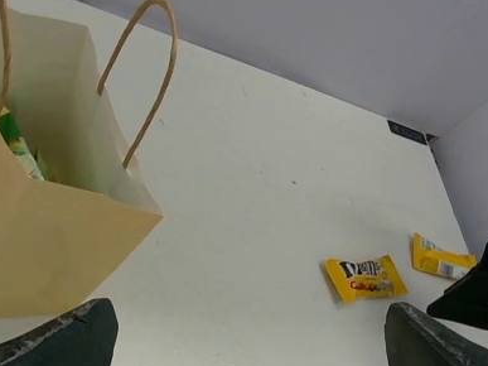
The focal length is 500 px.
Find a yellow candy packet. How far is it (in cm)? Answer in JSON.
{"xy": [373, 277], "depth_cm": 69.6}
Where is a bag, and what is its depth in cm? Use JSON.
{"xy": [49, 239], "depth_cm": 32.6}
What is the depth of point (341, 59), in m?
0.820
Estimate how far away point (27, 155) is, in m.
0.344
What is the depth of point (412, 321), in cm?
12.3
